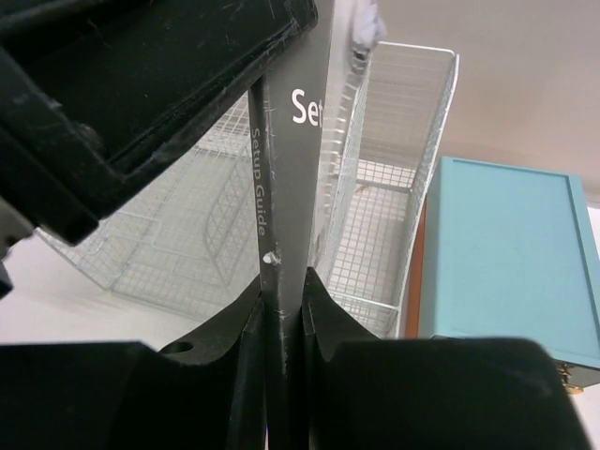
1. How far back from the lens is the spot at (187, 356) in inches? Digits only.
2.6
2. what is distance of the spot at (491, 61) to the camera
I need it in inches. Digits only.
18.9
3. How far off is the spot at (273, 417) from whoever took this picture in inches? Digits only.
3.9
4. What's the z-distance of the spot at (535, 331) from the camera in inches? Digits only.
13.4
5. Report the depth difference of the spot at (128, 291) with respect to the spot at (441, 164). I need it in inches. Digits only.
3.1
